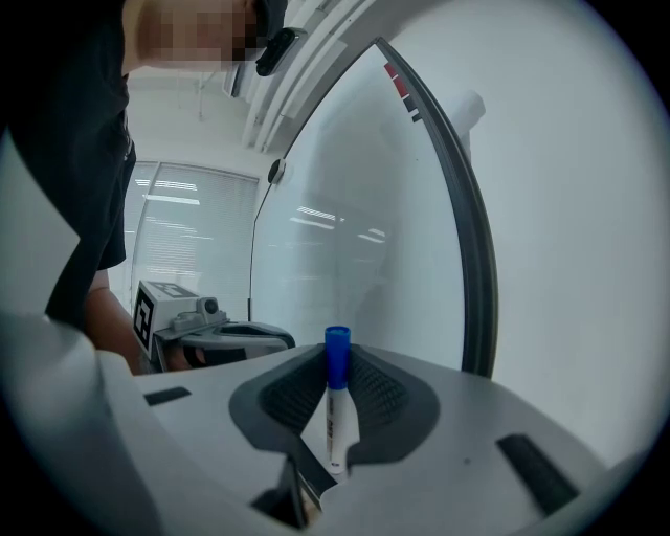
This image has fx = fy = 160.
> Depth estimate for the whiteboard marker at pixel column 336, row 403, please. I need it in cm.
Approx. 10.1 cm
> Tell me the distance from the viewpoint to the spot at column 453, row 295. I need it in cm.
Approx. 9.0 cm
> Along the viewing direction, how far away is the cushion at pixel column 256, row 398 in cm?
Cushion not visible
